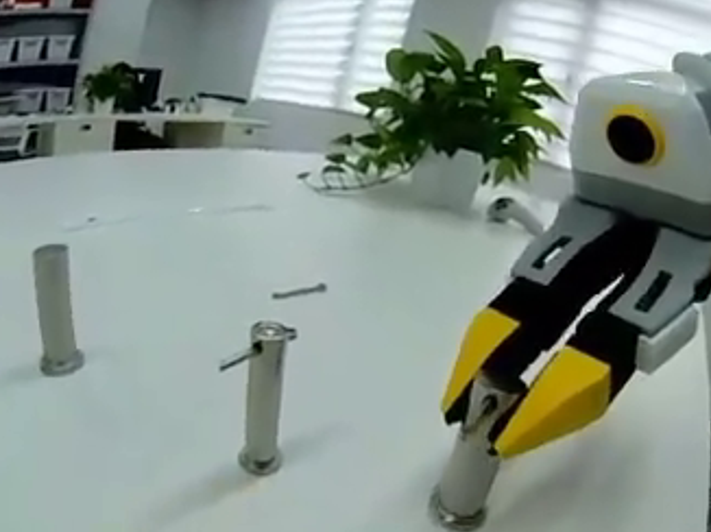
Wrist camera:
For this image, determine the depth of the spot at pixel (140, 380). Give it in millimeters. 215 millimeters
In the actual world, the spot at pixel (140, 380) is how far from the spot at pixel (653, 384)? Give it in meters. 0.394 meters
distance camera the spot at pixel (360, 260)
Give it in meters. 0.473 meters
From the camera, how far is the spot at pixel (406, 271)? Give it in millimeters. 469 millimeters
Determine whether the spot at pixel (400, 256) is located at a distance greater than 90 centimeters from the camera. no
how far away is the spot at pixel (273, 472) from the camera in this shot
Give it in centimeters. 17.5 centimeters
